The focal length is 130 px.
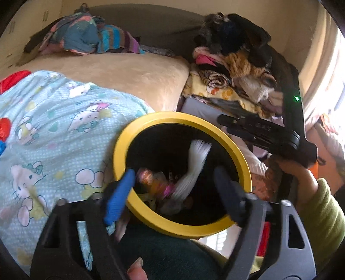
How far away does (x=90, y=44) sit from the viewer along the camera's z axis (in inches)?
26.67

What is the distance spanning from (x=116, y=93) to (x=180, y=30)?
4.133ft

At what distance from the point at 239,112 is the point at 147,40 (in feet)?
4.01

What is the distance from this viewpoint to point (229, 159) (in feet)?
0.95

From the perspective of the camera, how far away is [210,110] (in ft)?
3.05

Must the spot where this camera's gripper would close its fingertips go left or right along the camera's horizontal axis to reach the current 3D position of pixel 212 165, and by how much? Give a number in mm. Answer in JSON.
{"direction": "right", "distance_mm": 96}

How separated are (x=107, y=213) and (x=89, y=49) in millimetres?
1116

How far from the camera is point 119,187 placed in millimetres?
87

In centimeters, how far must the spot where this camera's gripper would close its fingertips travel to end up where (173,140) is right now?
19.9

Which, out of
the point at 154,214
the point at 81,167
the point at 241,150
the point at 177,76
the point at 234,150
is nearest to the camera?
the point at 154,214

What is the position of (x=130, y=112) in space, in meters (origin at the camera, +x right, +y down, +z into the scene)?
(-0.104, -0.063, 0.315)

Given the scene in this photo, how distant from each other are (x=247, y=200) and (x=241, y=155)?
239mm

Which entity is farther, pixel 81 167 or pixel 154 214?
pixel 81 167

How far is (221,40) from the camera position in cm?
69.8

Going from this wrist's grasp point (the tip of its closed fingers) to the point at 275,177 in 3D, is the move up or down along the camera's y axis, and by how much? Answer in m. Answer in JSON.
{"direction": "down", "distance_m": 0.022}

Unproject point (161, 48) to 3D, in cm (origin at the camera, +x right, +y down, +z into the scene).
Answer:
(-12.7, -97.5, 121.6)

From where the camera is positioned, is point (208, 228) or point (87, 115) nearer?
point (208, 228)

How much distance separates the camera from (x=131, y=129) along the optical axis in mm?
237

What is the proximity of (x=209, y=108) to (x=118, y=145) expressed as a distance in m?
0.84

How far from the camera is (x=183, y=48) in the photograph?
1194 millimetres

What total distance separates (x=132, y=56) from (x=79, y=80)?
0.56m

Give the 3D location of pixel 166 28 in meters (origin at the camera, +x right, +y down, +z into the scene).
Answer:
(-0.072, -1.173, 1.077)

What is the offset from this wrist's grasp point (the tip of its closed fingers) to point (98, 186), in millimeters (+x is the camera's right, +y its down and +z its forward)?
(-111, 41, 38)

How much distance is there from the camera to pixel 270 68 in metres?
0.67

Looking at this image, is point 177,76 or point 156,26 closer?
point 177,76

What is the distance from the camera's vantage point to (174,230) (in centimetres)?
13.3

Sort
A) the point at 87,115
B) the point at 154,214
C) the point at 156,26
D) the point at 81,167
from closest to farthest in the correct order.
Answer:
the point at 154,214, the point at 81,167, the point at 87,115, the point at 156,26
